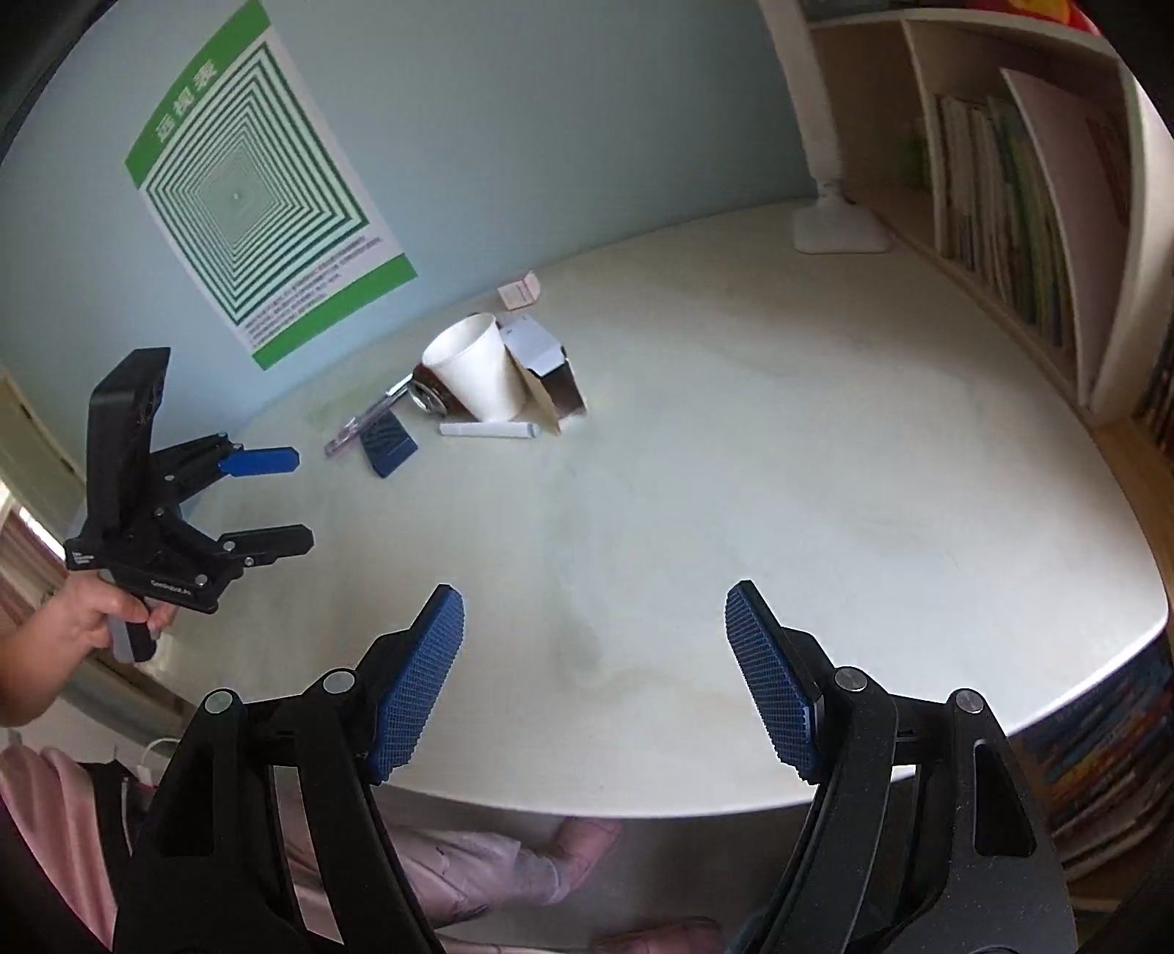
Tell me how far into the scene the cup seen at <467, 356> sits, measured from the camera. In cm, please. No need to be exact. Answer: 34 cm
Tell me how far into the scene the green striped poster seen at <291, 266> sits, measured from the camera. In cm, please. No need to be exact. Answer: 62 cm
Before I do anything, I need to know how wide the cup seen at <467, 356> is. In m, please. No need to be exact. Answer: 0.06 m
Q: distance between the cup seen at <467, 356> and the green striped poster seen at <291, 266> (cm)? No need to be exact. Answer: 61 cm
